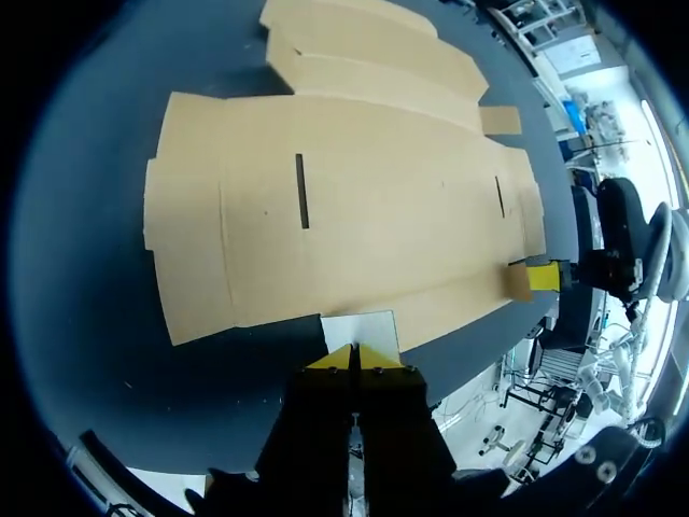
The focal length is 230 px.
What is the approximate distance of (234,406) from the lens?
0.102 meters

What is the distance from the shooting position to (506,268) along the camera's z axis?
0.634 ft

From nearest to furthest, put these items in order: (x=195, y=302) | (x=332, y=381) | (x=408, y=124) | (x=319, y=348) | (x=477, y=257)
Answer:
(x=332, y=381), (x=195, y=302), (x=319, y=348), (x=408, y=124), (x=477, y=257)

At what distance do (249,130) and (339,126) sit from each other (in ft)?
0.186

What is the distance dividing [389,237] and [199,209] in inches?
4.41

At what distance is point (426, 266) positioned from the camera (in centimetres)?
15.1

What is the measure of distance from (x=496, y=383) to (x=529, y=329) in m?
1.753

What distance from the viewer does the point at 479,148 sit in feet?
0.590

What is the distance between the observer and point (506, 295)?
194 millimetres

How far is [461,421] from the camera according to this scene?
1.295 metres

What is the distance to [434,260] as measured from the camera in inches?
6.04

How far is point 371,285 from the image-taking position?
135 millimetres

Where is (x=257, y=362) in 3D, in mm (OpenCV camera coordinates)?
(-53, 53, 110)

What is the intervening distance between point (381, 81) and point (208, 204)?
0.157 m

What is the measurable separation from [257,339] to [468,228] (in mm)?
172

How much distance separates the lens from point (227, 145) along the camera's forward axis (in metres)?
0.100

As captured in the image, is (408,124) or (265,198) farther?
(408,124)

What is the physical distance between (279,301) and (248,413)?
0.076 metres

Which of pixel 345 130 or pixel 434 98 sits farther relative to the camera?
pixel 434 98

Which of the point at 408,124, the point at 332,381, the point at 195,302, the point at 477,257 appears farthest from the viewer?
the point at 477,257

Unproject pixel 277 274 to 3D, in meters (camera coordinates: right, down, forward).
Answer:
(-0.040, 0.004, 0.114)

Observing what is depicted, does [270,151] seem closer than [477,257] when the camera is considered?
Yes

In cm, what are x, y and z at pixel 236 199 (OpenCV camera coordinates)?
(-6.2, -3.5, 10.4)
